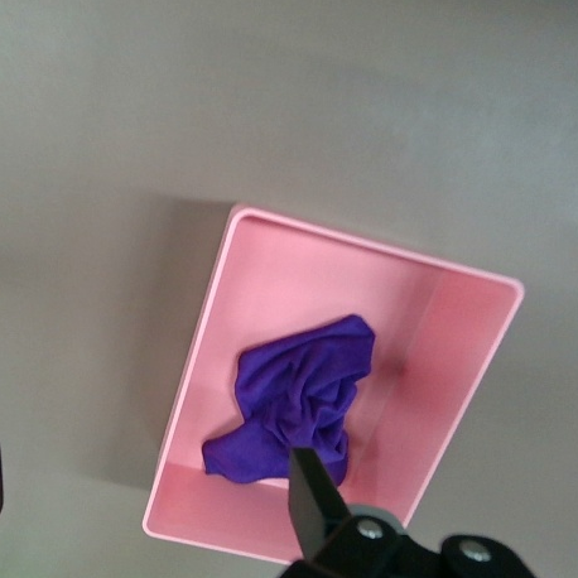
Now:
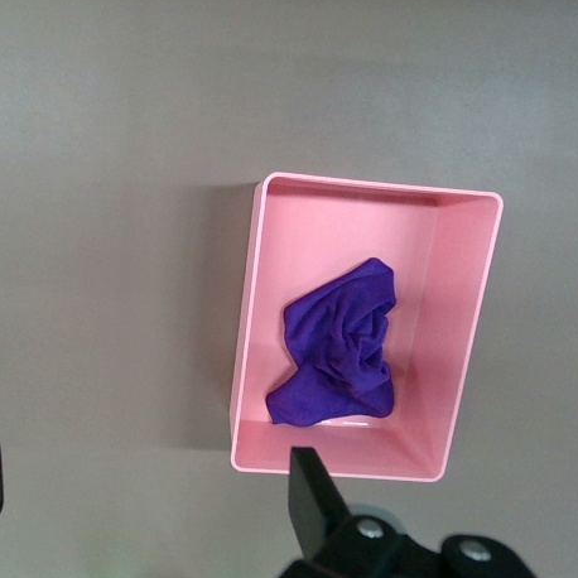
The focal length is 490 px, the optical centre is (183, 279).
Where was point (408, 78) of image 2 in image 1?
[443, 108]
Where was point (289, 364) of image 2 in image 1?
[236, 414]
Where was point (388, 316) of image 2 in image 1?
[358, 383]
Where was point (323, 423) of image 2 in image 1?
[264, 482]
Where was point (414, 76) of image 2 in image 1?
[451, 106]
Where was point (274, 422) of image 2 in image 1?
[208, 471]
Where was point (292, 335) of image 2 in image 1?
[244, 384]
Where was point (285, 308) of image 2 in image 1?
[242, 353]
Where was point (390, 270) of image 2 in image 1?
[372, 334]
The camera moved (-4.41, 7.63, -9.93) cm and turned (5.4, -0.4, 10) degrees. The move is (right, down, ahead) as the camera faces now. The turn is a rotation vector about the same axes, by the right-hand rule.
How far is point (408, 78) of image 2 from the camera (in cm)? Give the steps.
Same point in image 1: (443, 108)
Lens distortion: small
Without the rotation = (443, 108) rotated by (-5.4, 0.4, -10) degrees = (410, 116)
Parallax in y = 116 - 78 = 38 px
Pixels from centre = 116 - 279 = -163 px
Depth = (focal length · move down - pixels from centre · move ahead) / parallax = (490 · 7.63 - (-163) · (-9.93)) / 38 = (3738.7 - 1618.59) / 38 = 2120.11 / 38 = 55.8 cm
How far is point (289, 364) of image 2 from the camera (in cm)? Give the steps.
Same point in image 1: (236, 414)
Lens distortion: small
Without the rotation = (236, 414) rotated by (-5.4, 0.4, -10) degrees = (269, 453)
Parallax in y = 453 - 364 = 89 px
Pixels from centre = 453 - 279 = 174 px
Depth = (focal length · move down - pixels from centre · move ahead) / parallax = (490 · 7.63 - 174 · (-9.93)) / 89 = (3738.7 - (-1727.82)) / 89 = 5466.52 / 89 = 61.4 cm
